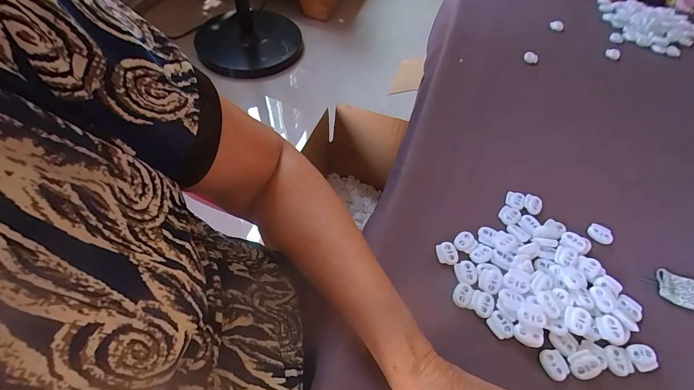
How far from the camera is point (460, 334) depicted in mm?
281

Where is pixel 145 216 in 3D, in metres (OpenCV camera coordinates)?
(-0.115, 0.012, 0.186)

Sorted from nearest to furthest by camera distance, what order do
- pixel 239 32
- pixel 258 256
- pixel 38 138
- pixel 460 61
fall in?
pixel 38 138 → pixel 258 256 → pixel 460 61 → pixel 239 32

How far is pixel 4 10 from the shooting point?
0.124m

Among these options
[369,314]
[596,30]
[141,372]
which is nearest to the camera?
[141,372]

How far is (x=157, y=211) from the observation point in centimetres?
19.6

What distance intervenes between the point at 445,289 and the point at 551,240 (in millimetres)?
116

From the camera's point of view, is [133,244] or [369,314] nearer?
[133,244]

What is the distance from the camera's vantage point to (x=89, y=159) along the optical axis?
0.156 m

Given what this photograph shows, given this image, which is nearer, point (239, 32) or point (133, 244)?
point (133, 244)

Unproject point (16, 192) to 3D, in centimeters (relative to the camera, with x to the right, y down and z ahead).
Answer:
(-13.1, -0.1, 12.9)

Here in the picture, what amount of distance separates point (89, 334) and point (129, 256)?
0.038 meters

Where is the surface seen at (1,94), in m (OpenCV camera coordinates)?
(-0.130, -0.038, 0.123)

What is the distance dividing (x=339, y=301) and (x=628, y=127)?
504mm

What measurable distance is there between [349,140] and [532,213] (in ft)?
1.764

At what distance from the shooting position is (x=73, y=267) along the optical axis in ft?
0.461

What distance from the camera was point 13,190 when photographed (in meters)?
0.128

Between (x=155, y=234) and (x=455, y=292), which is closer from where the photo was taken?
(x=155, y=234)

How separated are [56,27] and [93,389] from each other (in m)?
0.161

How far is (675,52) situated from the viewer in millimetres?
533

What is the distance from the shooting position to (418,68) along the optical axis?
103.4 cm

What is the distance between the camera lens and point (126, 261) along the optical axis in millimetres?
165

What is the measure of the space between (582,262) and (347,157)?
62.1 cm
